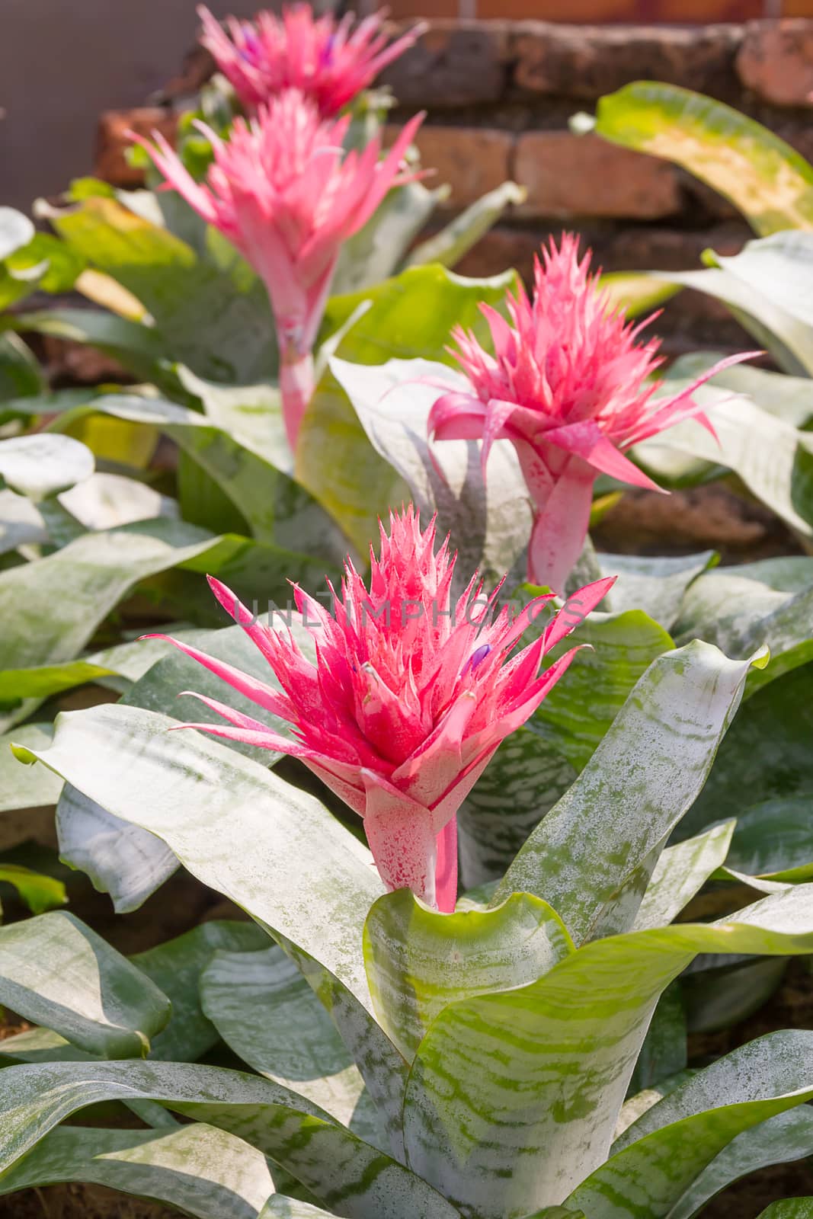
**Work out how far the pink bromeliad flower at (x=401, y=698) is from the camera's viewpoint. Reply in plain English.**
It's 66.3 cm away.

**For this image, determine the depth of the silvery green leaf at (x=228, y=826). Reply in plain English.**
The depth is 76.2 cm.

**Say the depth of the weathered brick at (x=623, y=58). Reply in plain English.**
Close to 171.8 cm.

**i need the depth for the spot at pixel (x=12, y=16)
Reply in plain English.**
Its depth is about 200.6 cm.

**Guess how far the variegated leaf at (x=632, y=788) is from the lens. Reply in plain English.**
Roughly 75.3 cm from the viewpoint.

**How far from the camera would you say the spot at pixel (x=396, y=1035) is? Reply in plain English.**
73.4 cm, roughly.

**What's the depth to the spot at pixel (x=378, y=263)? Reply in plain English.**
It's about 154.0 cm away.

